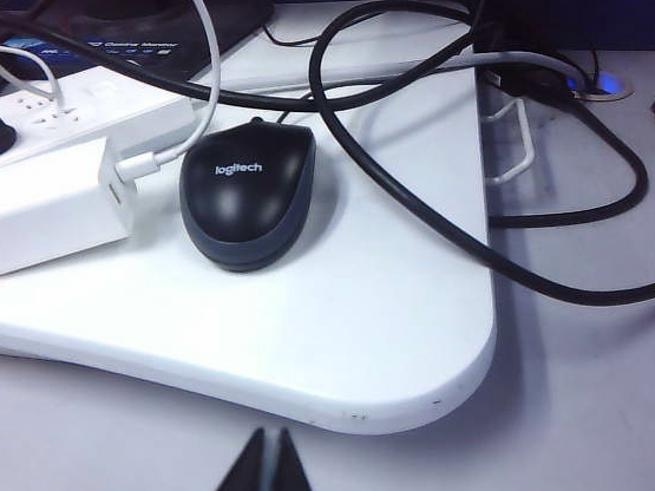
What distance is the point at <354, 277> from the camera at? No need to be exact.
22 cm
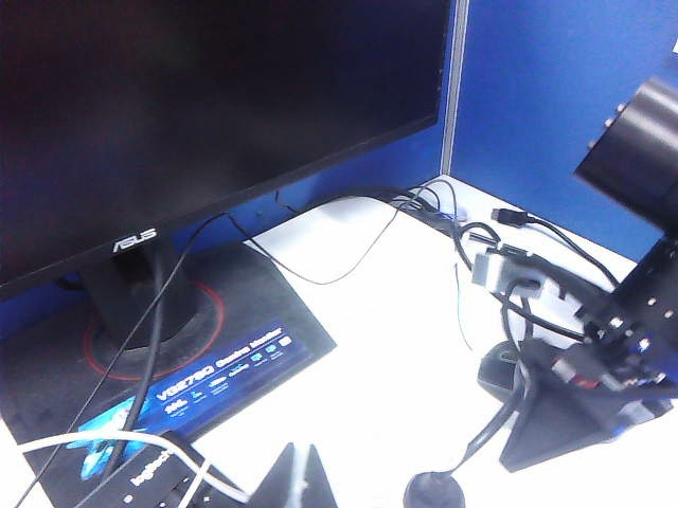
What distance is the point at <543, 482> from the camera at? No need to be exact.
34 cm
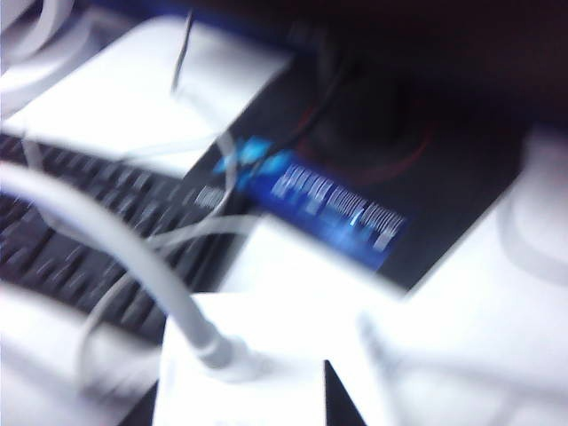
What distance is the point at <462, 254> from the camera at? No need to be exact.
30 cm
